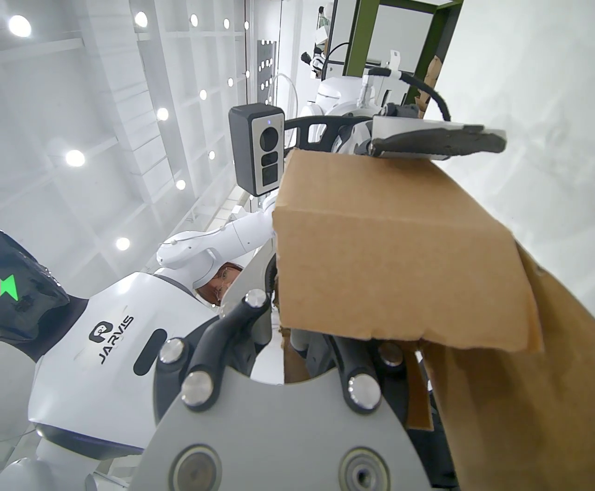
Question: Depth reading at the spot at (82,187)? Answer in a sentence.
Answer: That's 3.17 meters.

Question: What's the z-distance of the spot at (141,352) from the camera? Tell me briefly.
Answer: Roughly 0.33 meters.

Question: How far is the spot at (206,65) from where the picture was taken? Tell me briefly.
Answer: Depth: 4.57 meters.

Question: What's the depth to the spot at (84,63)? Tell me briefly.
Answer: About 2.80 meters from the camera.

Question: Tell me how far it is between the spot at (84,63) and the spot at (206,65). Tell me briefly.
Answer: 2.41 meters or so.

